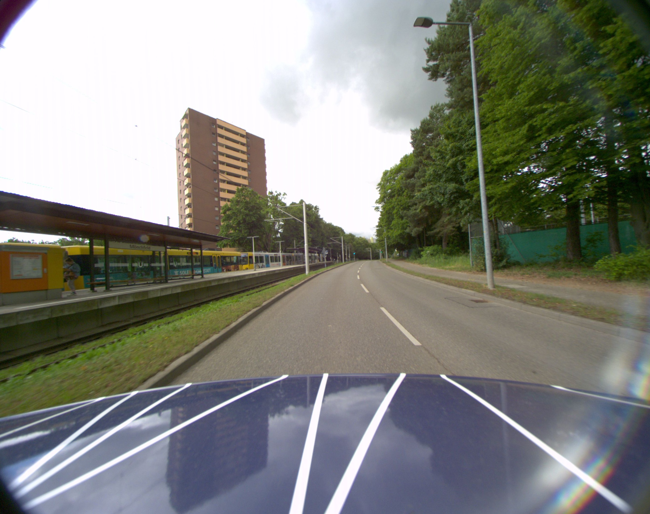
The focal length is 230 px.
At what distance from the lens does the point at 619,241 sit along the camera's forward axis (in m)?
10.9

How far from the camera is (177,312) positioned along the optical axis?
9.93m

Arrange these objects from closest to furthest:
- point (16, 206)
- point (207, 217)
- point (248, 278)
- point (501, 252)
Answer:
point (16, 206) → point (501, 252) → point (248, 278) → point (207, 217)

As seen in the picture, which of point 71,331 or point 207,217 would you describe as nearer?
point 71,331

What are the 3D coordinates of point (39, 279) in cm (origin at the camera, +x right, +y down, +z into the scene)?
(-1032, 73, 821)

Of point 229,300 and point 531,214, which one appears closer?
point 531,214

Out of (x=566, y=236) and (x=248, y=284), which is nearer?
(x=566, y=236)

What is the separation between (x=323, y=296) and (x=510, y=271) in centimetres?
999

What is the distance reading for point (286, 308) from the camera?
7758 mm

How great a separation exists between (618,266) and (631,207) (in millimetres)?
2768

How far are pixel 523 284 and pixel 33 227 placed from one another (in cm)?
1854

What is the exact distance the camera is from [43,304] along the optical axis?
323 inches

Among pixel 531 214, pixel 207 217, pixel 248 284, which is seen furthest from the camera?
pixel 207 217

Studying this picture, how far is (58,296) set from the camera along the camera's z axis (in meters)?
8.73

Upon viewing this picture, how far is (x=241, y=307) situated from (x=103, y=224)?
7.59 meters

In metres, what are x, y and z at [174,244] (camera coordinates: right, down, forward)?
(-9.79, -0.96, 14.73)

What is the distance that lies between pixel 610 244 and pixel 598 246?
2628 millimetres

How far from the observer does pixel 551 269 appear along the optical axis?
10932 millimetres

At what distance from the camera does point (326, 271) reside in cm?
2519

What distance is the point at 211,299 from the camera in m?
13.6

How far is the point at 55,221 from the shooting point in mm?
8001

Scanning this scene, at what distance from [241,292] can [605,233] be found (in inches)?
798

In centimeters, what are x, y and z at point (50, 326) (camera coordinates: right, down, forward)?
(-827, 200, 684)
